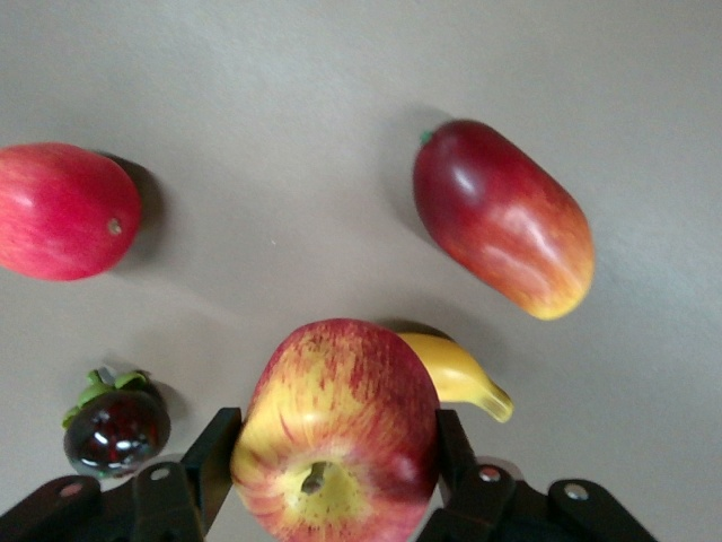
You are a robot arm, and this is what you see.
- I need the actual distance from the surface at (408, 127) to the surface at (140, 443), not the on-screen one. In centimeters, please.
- 25.8 centimeters
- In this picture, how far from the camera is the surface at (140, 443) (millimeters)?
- 277 millimeters
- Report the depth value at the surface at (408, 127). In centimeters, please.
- 25.4 centimeters
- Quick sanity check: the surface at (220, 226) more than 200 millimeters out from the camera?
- Yes
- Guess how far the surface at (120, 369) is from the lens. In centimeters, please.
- 31.1 centimeters
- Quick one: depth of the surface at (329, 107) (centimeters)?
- 25.4 centimeters
